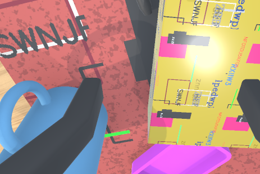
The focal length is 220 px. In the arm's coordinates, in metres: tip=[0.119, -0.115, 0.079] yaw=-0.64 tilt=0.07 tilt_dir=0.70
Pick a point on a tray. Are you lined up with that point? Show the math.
Tray: at (176, 165)
Spot straight below the gripper: (163, 37)
Error right in the picture ≈ 0.029 m
Error up in the picture ≈ -0.209 m
Picture right, in the arm's axes = (cos(yaw), sin(yaw)) = (cos(-0.64), sin(-0.64)) = (0.802, -0.597)
Picture up, in the arm's axes = (-sin(yaw), cos(yaw)) = (0.597, 0.802)
Move = error right * picture right + error up * picture up = 0.029 * (0.802, -0.597) + (-0.209) * (0.597, 0.802) = (-0.102, -0.185) m
Goal = tip + move = (0.119, -0.115) + (-0.102, -0.185) = (0.017, -0.300) m
Length of the move = sqrt((-0.102)^2 + (-0.185)^2) = 0.211 m
Lined up (within 0.02 m)? 0.211 >= 0.02, so no
